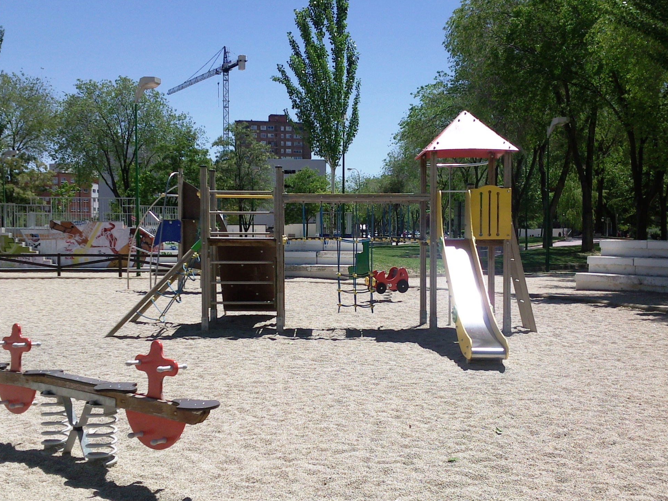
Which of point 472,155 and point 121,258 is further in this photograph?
point 121,258

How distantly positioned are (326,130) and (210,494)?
31560 mm

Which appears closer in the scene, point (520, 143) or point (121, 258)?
point (121, 258)

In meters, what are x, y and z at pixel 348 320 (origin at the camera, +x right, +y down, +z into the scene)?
(0.29, 1.40, 13.04)

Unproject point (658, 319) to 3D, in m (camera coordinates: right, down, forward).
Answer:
(6.30, 1.34, 12.61)

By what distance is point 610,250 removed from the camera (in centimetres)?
1943

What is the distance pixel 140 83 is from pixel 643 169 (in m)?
28.0

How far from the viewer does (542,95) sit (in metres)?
26.3

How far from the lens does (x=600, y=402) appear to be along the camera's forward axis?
21.6 ft

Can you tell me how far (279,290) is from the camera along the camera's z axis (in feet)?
38.4

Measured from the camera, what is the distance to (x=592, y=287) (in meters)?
18.6

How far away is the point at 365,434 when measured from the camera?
18.3 feet

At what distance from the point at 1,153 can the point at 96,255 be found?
25.4 metres

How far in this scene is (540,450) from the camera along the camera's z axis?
512cm

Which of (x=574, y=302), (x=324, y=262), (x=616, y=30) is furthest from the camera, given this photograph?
(x=324, y=262)

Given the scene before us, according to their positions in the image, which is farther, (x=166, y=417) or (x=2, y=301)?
(x=2, y=301)

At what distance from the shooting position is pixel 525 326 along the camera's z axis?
1124 centimetres

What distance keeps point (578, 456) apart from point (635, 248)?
15.6m

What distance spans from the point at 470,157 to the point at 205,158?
4019 centimetres

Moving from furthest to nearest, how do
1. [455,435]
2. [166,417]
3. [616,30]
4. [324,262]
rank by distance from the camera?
[324,262], [616,30], [455,435], [166,417]

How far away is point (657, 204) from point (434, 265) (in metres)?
46.4

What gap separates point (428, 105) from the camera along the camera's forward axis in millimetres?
42987

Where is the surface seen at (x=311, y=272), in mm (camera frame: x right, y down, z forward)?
(-854, 812, 24543)
